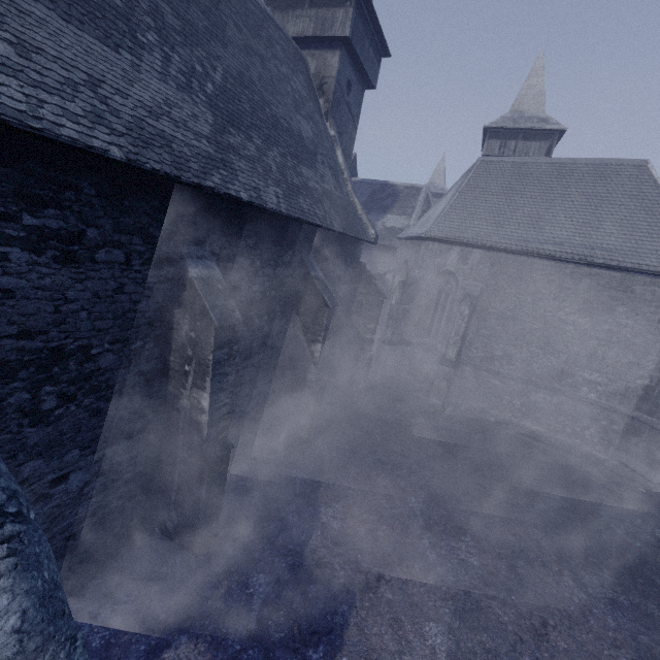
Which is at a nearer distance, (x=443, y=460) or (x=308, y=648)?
(x=308, y=648)

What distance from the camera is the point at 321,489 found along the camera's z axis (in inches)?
356

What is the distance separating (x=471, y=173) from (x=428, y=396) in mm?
11533

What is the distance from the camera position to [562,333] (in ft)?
44.0

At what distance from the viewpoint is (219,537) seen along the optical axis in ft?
23.2

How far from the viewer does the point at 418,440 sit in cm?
1251

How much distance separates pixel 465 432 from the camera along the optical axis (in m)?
13.9

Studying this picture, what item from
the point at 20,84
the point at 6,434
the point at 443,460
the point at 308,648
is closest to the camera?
the point at 20,84

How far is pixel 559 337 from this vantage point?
531 inches

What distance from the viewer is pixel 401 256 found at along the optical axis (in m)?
18.0

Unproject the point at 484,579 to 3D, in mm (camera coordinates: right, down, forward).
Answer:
(3414, 5516, 7309)

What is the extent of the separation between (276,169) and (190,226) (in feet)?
10.8

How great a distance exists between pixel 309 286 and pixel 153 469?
5.77 m

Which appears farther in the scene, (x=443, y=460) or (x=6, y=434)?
(x=443, y=460)

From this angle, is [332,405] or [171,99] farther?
[332,405]

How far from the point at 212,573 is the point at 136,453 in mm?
2768

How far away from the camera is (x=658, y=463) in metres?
11.4

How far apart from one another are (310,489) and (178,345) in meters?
5.53

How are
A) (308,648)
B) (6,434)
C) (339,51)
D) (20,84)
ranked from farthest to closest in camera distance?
(339,51) > (308,648) > (6,434) > (20,84)

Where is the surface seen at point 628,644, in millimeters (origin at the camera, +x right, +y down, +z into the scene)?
(5888, 6193, 6508)

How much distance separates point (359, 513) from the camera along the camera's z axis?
8477mm

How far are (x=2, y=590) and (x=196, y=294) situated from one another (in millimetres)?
4027

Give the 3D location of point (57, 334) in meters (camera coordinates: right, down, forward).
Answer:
(-3.53, 0.06, 4.27)
